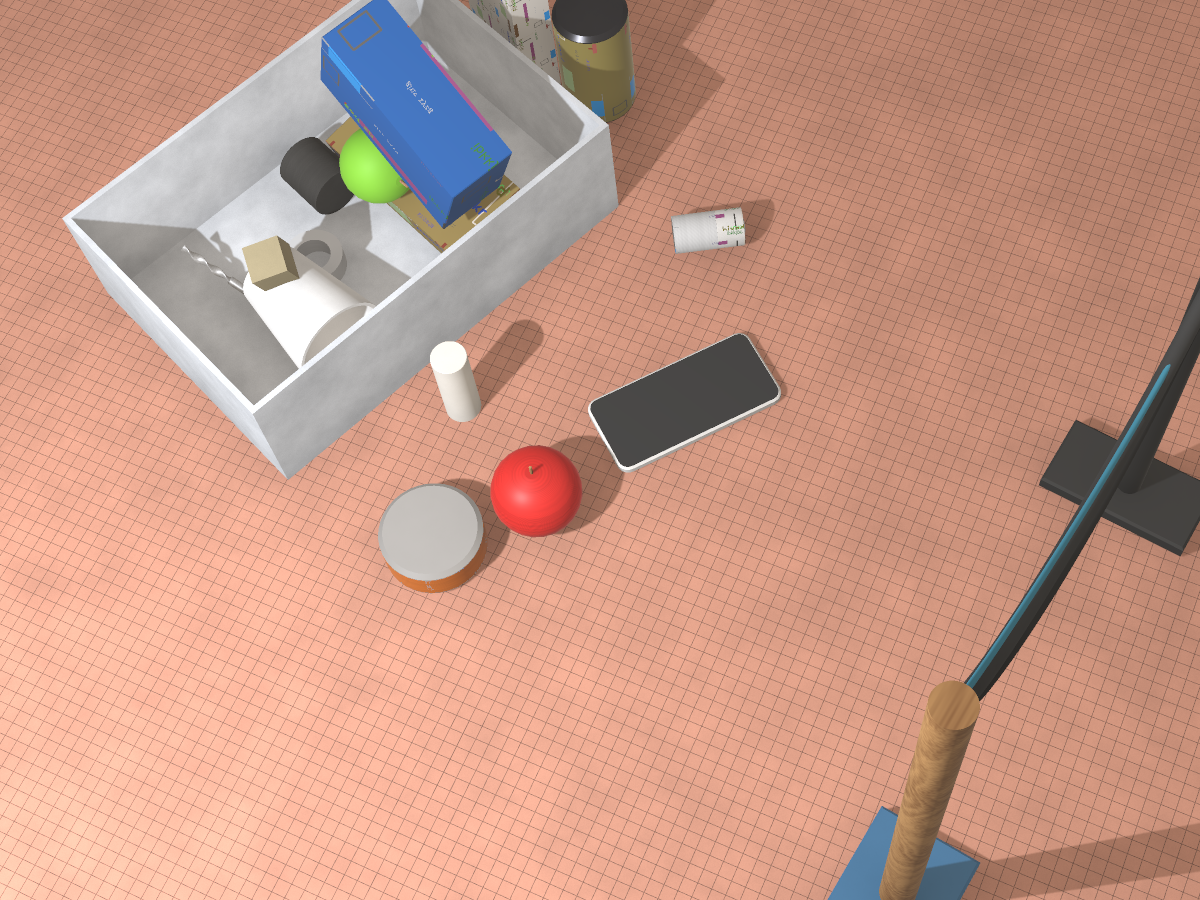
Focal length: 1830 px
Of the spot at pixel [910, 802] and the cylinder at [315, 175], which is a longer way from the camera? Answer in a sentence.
Of the pair the spot at pixel [910, 802] and the cylinder at [315, 175], the one farther out is the cylinder at [315, 175].
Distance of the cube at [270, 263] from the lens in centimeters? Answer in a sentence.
The range from the camera to the cube at [270, 263] is 149 cm.
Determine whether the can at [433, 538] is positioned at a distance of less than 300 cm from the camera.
Yes.
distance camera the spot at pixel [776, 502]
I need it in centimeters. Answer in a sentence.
From where the picture was taken, the spot at pixel [776, 502] is about 148 cm away.
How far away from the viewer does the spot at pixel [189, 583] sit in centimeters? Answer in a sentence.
The z-distance from the camera to the spot at pixel [189, 583] is 149 cm.
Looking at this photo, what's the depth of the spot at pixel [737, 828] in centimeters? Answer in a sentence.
Looking through the camera, the spot at pixel [737, 828] is about 137 cm away.
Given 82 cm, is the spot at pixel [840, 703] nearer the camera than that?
No.
